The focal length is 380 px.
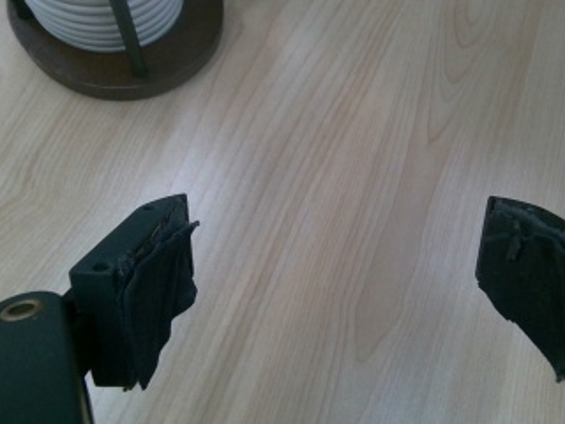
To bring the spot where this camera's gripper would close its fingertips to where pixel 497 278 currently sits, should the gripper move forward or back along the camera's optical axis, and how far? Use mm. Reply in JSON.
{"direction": "back", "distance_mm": 33}

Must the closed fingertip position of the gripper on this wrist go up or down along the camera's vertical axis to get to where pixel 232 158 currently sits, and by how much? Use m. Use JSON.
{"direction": "up", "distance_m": 0.036}

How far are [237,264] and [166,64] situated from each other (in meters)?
0.108

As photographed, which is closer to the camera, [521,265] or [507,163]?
[521,265]

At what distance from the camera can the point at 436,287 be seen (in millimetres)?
195

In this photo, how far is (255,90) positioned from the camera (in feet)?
0.702

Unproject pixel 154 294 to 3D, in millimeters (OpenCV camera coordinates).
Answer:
(-26, 17, 79)

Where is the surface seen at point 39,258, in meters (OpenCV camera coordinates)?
(-0.109, 0.021, 0.175)

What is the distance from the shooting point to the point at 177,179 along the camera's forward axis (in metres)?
0.194

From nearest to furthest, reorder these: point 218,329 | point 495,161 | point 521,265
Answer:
point 521,265 → point 218,329 → point 495,161

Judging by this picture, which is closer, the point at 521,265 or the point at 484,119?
the point at 521,265

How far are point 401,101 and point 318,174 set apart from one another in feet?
0.234

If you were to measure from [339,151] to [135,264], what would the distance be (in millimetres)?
156

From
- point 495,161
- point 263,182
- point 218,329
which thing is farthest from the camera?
point 495,161

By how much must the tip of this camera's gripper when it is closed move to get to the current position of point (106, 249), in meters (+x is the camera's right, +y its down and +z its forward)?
(-0.047, 0.000, -0.040)

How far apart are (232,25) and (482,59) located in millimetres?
160

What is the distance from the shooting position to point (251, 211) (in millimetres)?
194

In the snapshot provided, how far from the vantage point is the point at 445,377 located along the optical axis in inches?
7.18

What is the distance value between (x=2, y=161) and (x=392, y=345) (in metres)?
0.206

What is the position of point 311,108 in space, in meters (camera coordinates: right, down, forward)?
(0.016, -0.058, 0.215)

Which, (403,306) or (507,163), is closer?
(403,306)

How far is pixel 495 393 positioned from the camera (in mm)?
183

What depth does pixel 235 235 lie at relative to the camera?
18.9 centimetres

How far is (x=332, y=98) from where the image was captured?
0.219 meters

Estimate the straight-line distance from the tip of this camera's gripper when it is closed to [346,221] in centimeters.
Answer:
8.8

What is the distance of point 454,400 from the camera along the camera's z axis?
0.590 ft

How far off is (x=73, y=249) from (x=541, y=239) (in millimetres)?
180
